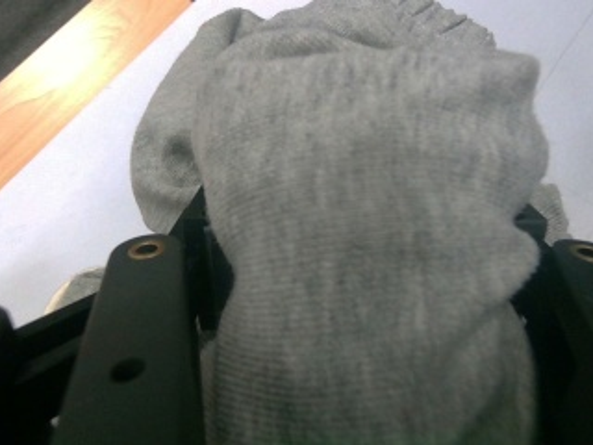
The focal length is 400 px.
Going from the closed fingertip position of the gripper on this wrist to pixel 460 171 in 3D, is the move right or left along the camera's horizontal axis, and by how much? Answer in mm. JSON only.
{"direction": "right", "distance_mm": 19}

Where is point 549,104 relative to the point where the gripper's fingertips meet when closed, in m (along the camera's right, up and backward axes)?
(0.205, 0.096, -0.222)

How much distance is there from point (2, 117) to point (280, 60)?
1.254 ft

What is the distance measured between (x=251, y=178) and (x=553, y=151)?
0.330 metres

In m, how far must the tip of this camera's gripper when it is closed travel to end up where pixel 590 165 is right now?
0.309

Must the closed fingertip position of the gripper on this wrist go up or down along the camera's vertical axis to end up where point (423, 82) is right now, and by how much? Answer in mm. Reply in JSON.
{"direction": "up", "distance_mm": 23}

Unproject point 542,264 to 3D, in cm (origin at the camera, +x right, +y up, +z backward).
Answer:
(5.0, -0.8, -7.9)

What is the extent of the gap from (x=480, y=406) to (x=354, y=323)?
2.6 centimetres

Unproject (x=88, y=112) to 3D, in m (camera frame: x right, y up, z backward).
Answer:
(-0.174, 0.092, -0.345)

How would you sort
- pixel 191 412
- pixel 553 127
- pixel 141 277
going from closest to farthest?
pixel 191 412 → pixel 141 277 → pixel 553 127

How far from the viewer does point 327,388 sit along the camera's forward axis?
65mm

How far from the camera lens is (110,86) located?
352 millimetres

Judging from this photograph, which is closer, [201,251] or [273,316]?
[273,316]

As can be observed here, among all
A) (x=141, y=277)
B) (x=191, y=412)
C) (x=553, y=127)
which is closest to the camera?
(x=191, y=412)

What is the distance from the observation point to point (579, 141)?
318 millimetres

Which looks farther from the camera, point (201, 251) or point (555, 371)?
point (201, 251)

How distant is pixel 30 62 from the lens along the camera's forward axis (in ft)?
1.258

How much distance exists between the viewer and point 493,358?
0.221ft

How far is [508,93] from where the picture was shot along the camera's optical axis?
8.0cm

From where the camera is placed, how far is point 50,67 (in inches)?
14.96

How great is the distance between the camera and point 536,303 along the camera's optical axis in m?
0.077

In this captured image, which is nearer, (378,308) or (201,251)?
(378,308)

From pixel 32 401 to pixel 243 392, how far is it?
0.035m

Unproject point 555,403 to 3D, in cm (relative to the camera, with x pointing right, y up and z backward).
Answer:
(4.3, -3.0, -6.4)

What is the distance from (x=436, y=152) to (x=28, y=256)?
1.083 ft

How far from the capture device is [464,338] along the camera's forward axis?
0.218 feet
